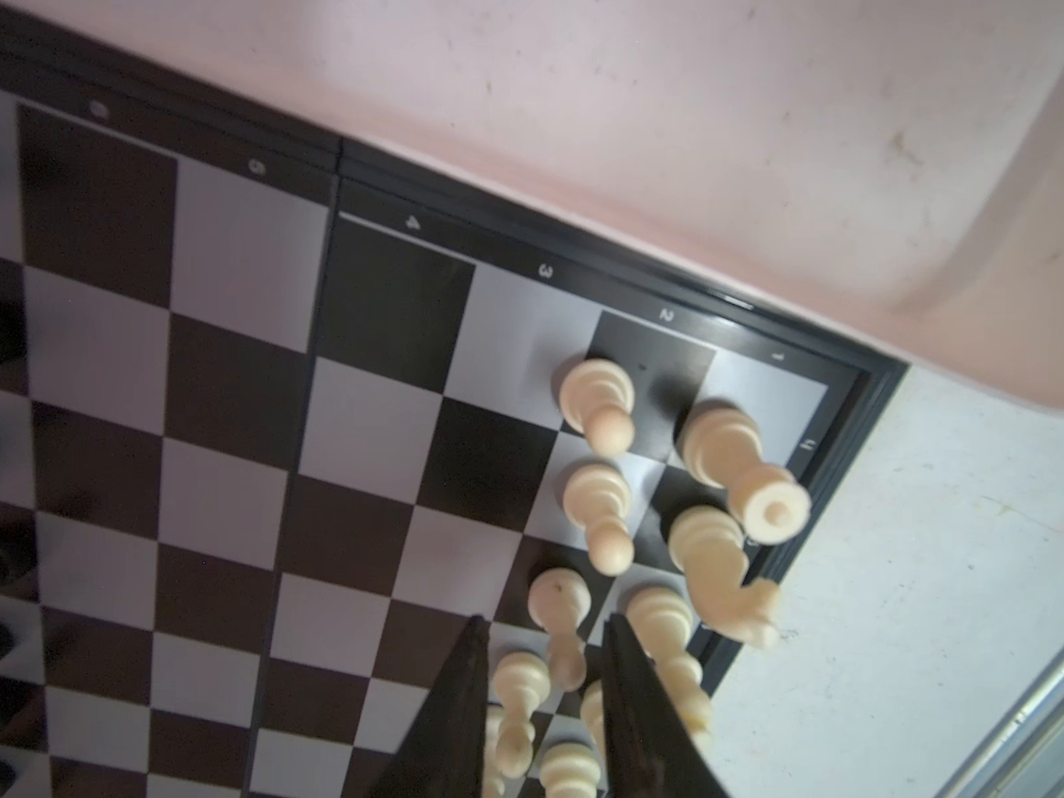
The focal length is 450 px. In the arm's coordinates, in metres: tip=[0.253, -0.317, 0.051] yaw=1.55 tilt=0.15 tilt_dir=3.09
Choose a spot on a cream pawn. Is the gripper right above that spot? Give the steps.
Cream pawn: at (559, 597)
Spot straight below the gripper: (535, 589)
Gap right in the picture ≈ 0.006 m
Gap up in the picture ≈ -0.002 m
Picture right, in the arm's axes = (cos(yaw), sin(yaw)) = (cos(1.55), sin(1.55)) = (0.021, 1.000)
Picture up, in the arm's axes = (-sin(yaw), cos(yaw)) = (-1.000, 0.021)
Move = gap right * picture right + gap up * picture up = 0.006 * (0.021, 1.000) + (-0.002) * (-1.000, 0.021) = (0.002, 0.006) m
New position = tip + move = (0.253, -0.317) + (0.002, 0.006) = (0.255, -0.311) m
Distance to move = sqrt(0.002^2 + 0.006^2) = 0.006 m
Lined up (within 0.02 m)? 0.006 < 0.02, so yes
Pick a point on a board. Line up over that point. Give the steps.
Board: at (230, 427)
Spot straight below the gripper: (535, 589)
Gap right in the picture ≈ -0.068 m
Gap up in the picture ≈ 0.041 m
Picture right, in the arm's axes = (cos(yaw), sin(yaw)) = (cos(1.55), sin(1.55)) = (0.021, 1.000)
Picture up, in the arm's axes = (-sin(yaw), cos(yaw)) = (-1.000, 0.021)
Move = gap right * picture right + gap up * picture up = -0.068 * (0.021, 1.000) + 0.041 * (-1.000, 0.021) = (-0.042, -0.067) m
New position = tip + move = (0.253, -0.317) + (-0.042, -0.067) = (0.211, -0.384) m
Distance to move = sqrt((-0.042)^2 + (-0.067)^2) = 0.079 m
Lined up already (within 0.02 m)? 0.079 >= 0.02, so no
